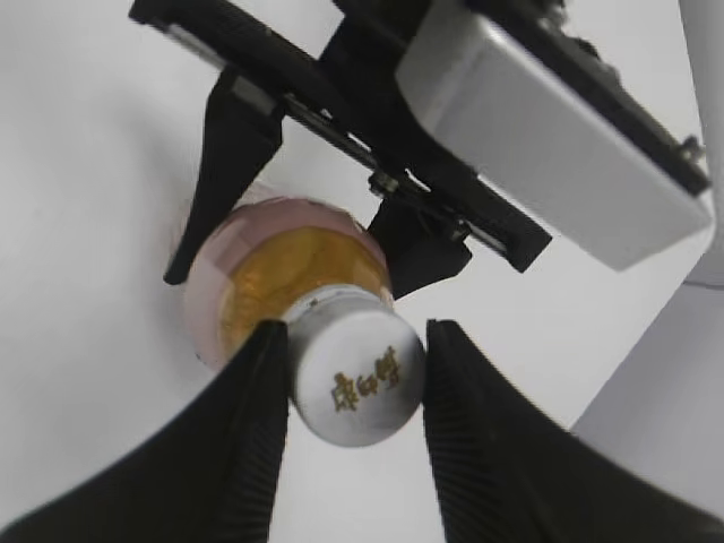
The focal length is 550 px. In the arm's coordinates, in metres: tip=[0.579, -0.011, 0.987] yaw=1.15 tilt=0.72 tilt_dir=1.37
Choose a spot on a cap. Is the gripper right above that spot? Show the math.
Cap: pixel (358, 379)
Where the gripper would land: (359, 367)
Offset right in the picture ≈ -0.003 m
Offset up in the picture ≈ -0.001 m
Picture right, in the arm's axes = (cos(yaw), sin(yaw)) = (cos(1.15), sin(1.15)) = (0.408, 0.913)
Picture up, in the arm's axes = (-sin(yaw), cos(yaw)) = (-0.913, 0.408)
Move = offset right × picture right + offset up × picture up = -0.003 × (0.408, 0.913) + (-0.001) × (-0.913, 0.408) = (0.000, -0.003) m
Target = tip + move = (0.579, -0.011) + (0.000, -0.003) = (0.579, -0.014) m
Length of the move = √(0.000² + (-0.003)²) = 0.003 m
Lined up (within 0.02 m)? 0.003 < 0.02, so yes
